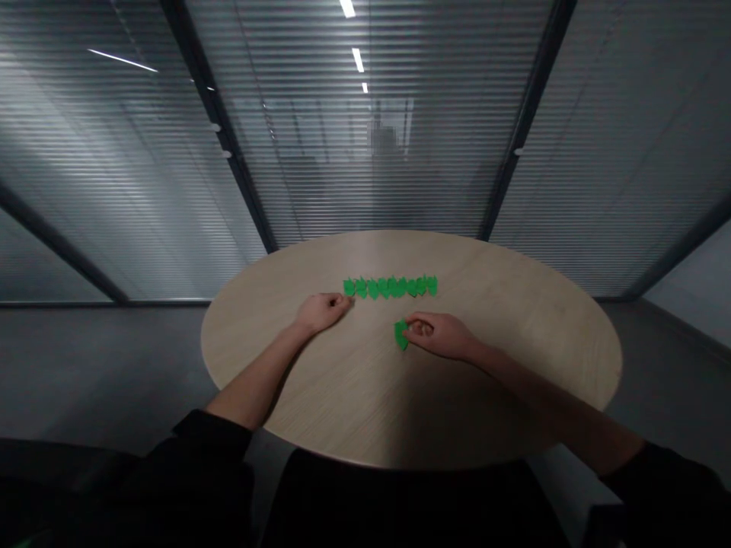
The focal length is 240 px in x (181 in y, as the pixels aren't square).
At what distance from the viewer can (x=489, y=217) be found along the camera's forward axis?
1.122 m

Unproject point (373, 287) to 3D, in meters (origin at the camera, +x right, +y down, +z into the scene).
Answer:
(0.021, 0.043, 0.554)

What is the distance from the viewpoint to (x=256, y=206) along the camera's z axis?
3.735 feet

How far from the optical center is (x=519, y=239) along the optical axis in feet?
3.860

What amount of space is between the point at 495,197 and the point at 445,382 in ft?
3.634

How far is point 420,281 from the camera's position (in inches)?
22.09

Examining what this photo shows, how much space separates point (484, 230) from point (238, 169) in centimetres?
118.4

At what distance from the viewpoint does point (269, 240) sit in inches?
49.31

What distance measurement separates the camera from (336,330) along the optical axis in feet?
1.441

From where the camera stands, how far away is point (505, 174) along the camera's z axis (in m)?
0.974

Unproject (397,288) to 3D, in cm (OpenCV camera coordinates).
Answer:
(7.5, 4.5, 55.0)

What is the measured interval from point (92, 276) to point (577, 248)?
137.64 inches

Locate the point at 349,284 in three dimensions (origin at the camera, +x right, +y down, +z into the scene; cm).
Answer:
(-3.6, 3.3, 55.6)

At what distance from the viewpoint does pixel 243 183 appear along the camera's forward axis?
1045 millimetres

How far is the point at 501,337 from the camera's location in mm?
414
